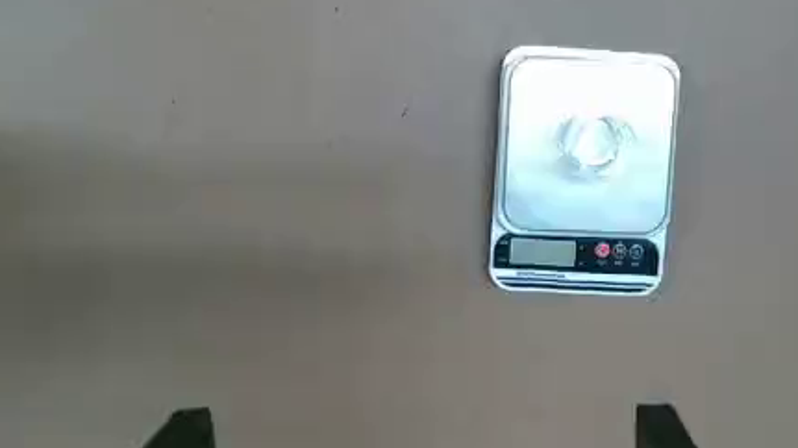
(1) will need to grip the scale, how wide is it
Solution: 0.14 m
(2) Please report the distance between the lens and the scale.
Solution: 0.57 m
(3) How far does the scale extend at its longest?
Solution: 0.20 m
